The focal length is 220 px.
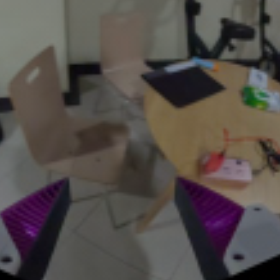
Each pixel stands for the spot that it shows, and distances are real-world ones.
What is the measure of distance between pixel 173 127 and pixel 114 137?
49.4cm

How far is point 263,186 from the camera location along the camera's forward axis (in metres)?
0.611

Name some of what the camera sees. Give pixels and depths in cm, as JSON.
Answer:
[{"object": "cluttered tabletop", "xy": [260, 145], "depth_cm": 73.3}]

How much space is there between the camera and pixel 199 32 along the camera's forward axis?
236.6 centimetres

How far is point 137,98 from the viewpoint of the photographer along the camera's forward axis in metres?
1.427

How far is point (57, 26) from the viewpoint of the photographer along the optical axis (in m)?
1.433

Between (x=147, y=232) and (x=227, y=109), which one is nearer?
(x=227, y=109)

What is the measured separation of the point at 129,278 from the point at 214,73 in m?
1.172

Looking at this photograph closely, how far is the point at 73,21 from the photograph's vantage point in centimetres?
188.7

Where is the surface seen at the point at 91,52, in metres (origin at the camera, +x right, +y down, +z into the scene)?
(-0.514, -0.912, 2.205)

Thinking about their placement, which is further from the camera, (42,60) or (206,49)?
(206,49)

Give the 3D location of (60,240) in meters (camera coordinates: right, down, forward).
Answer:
(-0.432, 0.593, 1.135)

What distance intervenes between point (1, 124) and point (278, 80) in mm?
2762

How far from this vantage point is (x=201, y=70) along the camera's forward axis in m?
1.028

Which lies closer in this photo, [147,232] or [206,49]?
[147,232]

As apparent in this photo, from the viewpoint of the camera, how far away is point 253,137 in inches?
29.88

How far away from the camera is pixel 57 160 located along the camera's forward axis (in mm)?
1023

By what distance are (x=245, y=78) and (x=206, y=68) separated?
222 millimetres
